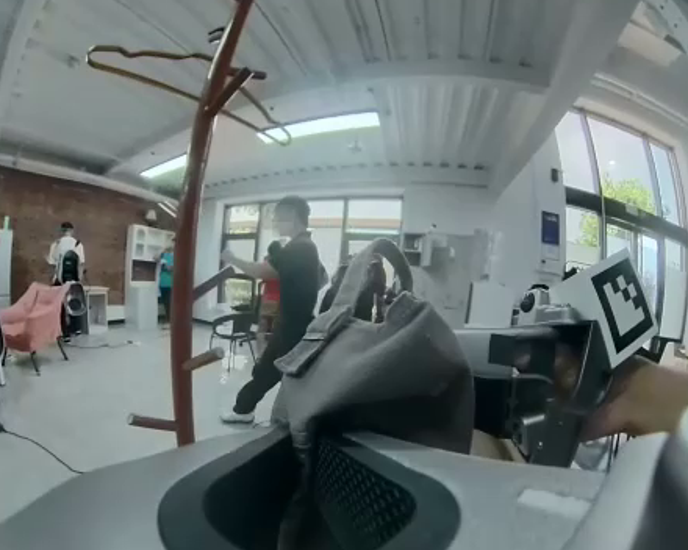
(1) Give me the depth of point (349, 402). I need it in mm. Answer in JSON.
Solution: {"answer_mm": 90}
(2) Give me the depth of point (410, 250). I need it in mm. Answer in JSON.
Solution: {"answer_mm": 3115}
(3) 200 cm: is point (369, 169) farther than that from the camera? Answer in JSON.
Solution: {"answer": true}
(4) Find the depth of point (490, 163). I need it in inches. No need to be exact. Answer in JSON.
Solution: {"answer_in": 120}
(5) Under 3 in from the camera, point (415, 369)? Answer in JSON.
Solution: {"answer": false}
